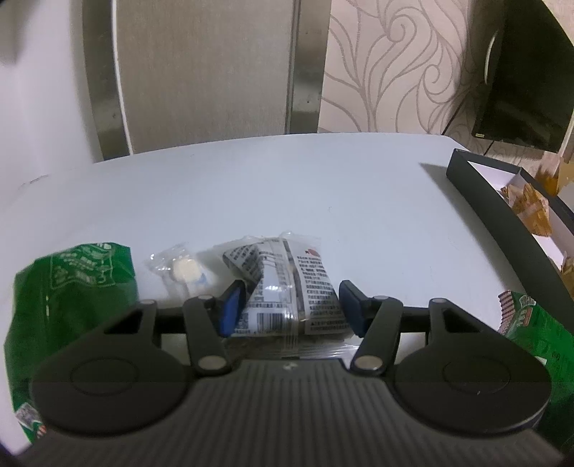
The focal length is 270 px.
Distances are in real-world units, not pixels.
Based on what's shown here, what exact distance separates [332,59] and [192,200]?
1.253ft

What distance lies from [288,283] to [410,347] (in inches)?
3.50

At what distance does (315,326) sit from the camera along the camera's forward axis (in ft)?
0.387

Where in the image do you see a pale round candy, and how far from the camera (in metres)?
[184,269], 0.166 metres

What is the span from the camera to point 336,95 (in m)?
0.479

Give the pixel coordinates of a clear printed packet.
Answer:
(287, 283)

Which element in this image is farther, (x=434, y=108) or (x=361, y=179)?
(x=434, y=108)

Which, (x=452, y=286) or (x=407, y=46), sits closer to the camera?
(x=452, y=286)

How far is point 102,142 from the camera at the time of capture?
1.106 ft

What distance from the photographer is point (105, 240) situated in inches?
7.35

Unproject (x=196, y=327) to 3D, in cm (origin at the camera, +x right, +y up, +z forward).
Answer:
(-3.0, -3.3, 7.5)

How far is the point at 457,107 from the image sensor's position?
1.877 feet

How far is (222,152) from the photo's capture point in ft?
1.037

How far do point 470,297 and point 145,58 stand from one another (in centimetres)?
48.2

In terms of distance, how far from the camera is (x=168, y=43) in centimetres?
29.1

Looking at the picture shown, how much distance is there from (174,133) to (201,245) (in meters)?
0.278

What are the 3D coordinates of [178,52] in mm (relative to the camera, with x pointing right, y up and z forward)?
(-166, 247, 305)

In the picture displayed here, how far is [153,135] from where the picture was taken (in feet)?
1.230

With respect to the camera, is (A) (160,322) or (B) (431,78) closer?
(A) (160,322)
